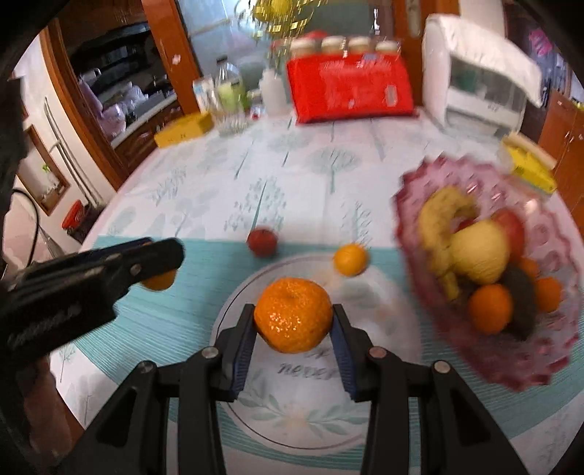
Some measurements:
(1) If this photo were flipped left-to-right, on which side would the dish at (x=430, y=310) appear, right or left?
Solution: left
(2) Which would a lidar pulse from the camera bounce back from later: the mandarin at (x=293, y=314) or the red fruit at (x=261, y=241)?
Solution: the red fruit
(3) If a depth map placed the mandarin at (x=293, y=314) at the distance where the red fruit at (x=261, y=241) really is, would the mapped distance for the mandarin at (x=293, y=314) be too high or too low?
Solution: too high
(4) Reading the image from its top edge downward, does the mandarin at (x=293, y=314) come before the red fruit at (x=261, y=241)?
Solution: no
